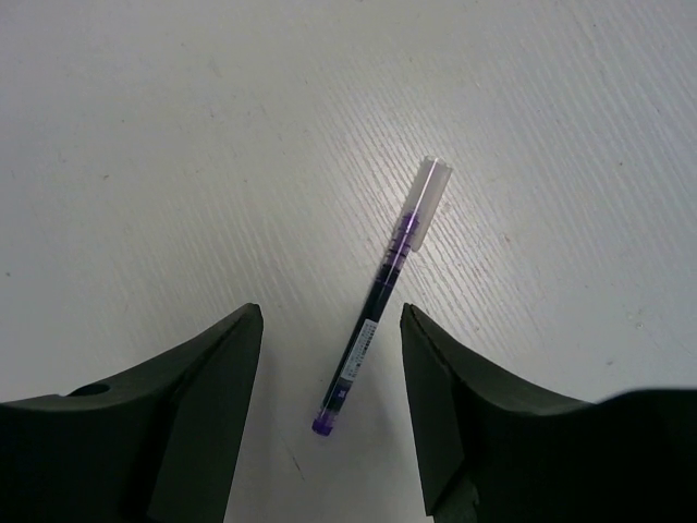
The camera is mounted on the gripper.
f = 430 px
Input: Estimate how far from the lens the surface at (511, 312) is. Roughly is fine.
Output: Roughly 21 centimetres
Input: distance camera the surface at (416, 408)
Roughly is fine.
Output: Roughly 12 centimetres
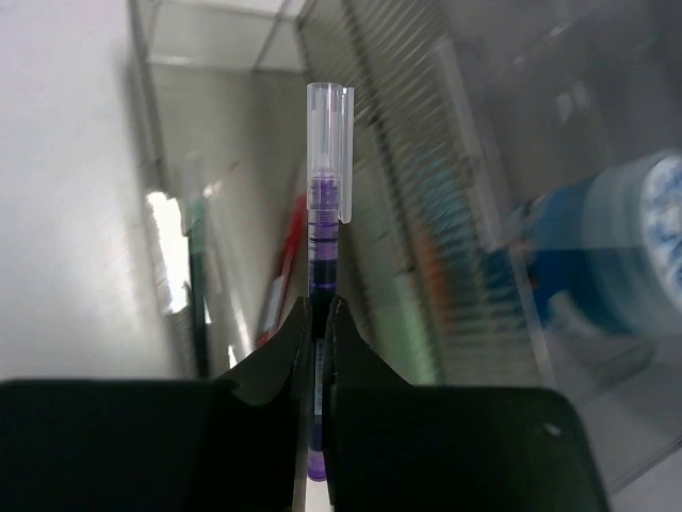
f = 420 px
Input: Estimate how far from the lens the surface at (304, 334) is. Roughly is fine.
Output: Roughly 11 centimetres
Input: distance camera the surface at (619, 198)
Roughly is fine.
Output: Roughly 14 centimetres
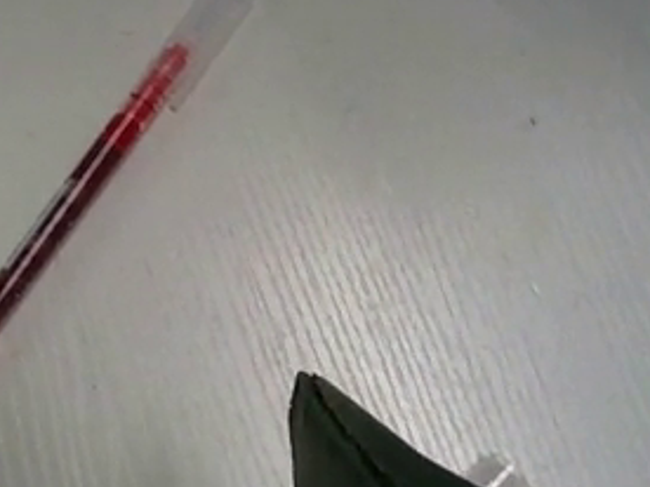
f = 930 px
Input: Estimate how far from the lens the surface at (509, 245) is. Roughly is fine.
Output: Roughly 27 centimetres
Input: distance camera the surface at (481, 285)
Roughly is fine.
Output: Roughly 27 centimetres
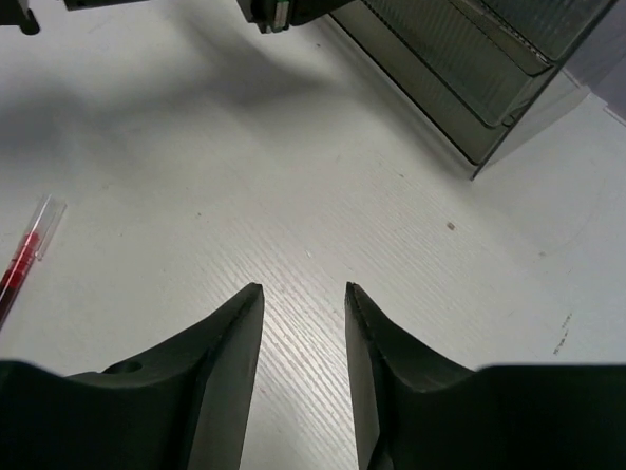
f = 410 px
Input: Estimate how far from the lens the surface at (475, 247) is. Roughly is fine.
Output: Roughly 31 centimetres
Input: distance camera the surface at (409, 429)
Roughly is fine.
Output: Roughly 5 centimetres
